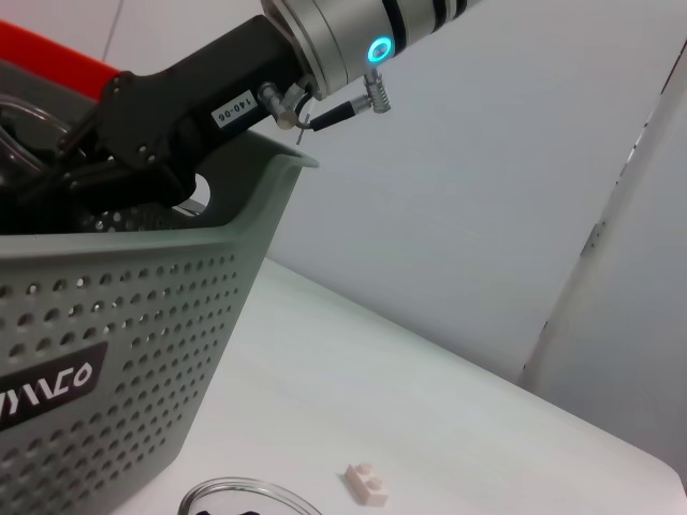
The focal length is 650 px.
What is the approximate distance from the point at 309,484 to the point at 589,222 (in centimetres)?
54.4

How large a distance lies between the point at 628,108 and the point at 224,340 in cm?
63.8

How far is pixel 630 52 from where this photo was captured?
30.58 inches

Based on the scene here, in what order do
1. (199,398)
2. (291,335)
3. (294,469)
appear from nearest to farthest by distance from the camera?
(199,398) < (294,469) < (291,335)

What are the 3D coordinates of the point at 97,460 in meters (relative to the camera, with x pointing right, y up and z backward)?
(-0.097, -0.081, -0.267)

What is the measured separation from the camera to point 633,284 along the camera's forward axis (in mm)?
807

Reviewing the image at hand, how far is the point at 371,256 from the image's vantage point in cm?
87.7

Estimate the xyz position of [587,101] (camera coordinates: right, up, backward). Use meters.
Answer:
(0.302, 0.193, -0.794)

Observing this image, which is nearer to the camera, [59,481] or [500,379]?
[59,481]

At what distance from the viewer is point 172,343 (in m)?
0.28

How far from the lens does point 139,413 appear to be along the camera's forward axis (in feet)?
0.93

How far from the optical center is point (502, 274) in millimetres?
838

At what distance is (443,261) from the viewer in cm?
85.4

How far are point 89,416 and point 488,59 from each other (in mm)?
705

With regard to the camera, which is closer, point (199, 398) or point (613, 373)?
point (199, 398)

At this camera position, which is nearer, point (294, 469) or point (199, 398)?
point (199, 398)

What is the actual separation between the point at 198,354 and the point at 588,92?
65.2 cm

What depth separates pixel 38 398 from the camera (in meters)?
0.21

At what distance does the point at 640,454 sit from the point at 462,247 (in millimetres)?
314

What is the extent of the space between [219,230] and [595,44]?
67.2cm

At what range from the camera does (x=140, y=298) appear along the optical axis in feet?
0.79

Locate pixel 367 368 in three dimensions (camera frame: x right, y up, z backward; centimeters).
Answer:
(3.1, -10.7, -65.6)

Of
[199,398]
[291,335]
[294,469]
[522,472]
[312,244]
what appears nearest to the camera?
[199,398]
